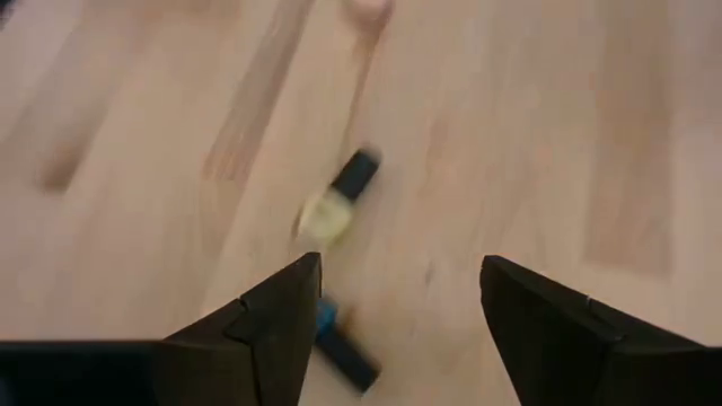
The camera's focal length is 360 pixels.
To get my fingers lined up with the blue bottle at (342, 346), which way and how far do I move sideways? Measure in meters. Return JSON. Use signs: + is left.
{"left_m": 0.020}

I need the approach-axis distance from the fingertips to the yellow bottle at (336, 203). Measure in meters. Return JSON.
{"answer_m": 0.081}

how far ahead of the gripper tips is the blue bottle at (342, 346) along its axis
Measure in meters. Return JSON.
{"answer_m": 0.038}

